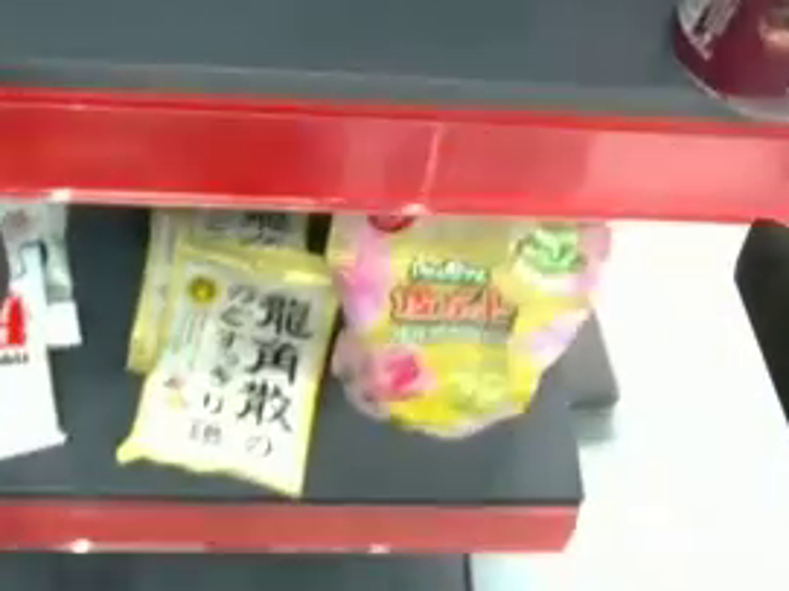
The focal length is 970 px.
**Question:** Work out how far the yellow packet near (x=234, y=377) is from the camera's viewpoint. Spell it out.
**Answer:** Seventy centimetres.

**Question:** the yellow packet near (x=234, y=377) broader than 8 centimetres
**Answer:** Yes.

